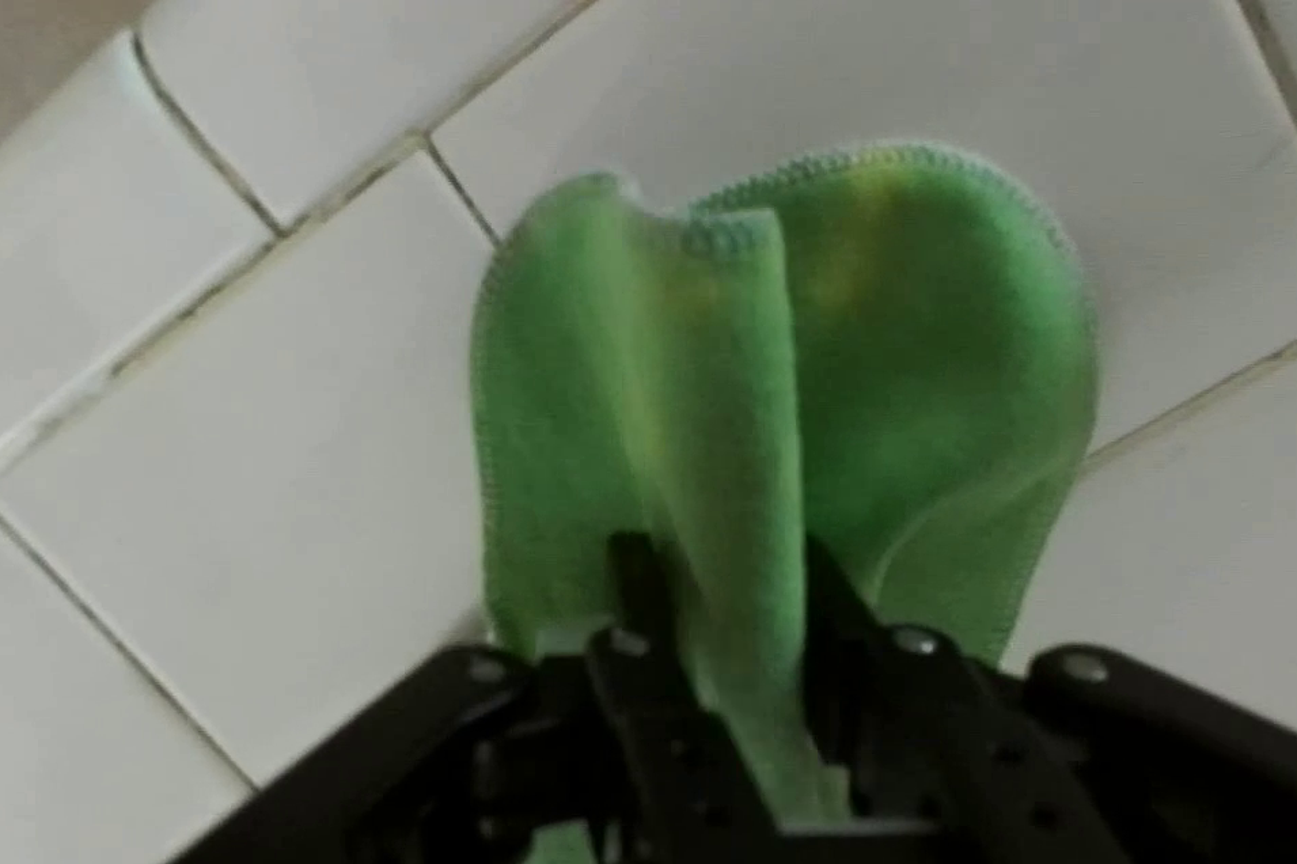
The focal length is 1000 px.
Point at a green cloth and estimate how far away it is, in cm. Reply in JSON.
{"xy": [785, 362], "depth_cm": 13.2}
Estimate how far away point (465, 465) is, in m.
0.18
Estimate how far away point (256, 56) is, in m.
0.16
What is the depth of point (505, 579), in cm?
18.1
